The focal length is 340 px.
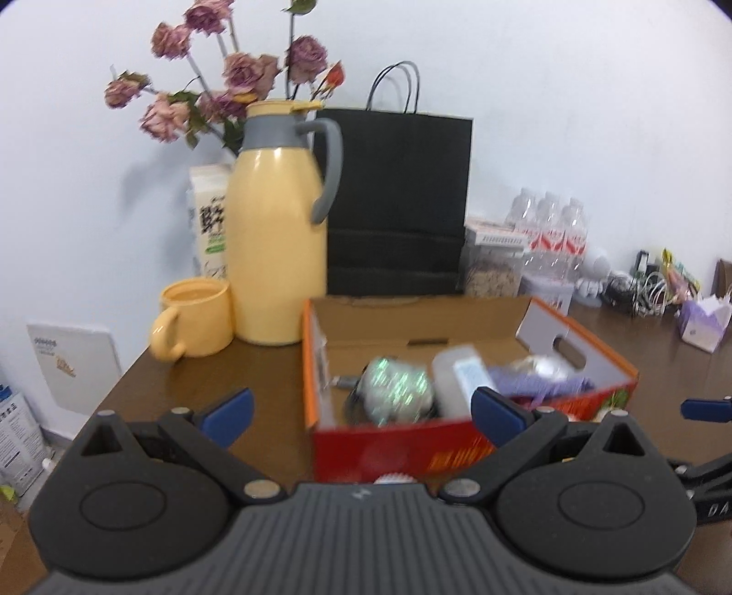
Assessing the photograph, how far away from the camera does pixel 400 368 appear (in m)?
0.305

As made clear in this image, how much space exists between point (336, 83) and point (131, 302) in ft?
2.246

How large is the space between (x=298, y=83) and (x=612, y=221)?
29.54 inches

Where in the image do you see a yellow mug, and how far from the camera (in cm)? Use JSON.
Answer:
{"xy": [194, 324], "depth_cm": 38.7}

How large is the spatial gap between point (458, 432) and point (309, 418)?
0.349 feet

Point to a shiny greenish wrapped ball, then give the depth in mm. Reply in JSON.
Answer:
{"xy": [398, 389], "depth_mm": 290}

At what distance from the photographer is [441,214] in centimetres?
53.3

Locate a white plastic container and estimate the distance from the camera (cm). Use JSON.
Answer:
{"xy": [458, 379], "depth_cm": 26.9}

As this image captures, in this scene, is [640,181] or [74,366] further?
[74,366]

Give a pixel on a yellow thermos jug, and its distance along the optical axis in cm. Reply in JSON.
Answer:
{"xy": [275, 229], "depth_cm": 39.1}

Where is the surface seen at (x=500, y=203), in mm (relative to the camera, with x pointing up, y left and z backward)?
(209, -283, -643)

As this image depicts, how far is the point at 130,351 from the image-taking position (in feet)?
2.459

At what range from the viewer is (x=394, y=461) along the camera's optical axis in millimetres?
233

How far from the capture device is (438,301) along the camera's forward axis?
44.4cm

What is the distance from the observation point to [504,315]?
1.548 feet

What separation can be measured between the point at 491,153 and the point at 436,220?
0.224m

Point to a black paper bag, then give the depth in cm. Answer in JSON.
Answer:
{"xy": [398, 201], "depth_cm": 53.1}

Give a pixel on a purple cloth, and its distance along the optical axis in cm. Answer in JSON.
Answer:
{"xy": [540, 386], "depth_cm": 27.6}

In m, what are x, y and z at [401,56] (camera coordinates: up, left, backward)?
(0.472, -0.072, -0.523)

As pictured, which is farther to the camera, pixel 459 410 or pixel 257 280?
pixel 257 280

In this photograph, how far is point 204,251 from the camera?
476mm

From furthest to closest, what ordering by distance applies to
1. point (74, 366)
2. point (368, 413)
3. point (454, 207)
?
point (74, 366) → point (454, 207) → point (368, 413)

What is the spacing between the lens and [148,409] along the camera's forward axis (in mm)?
302
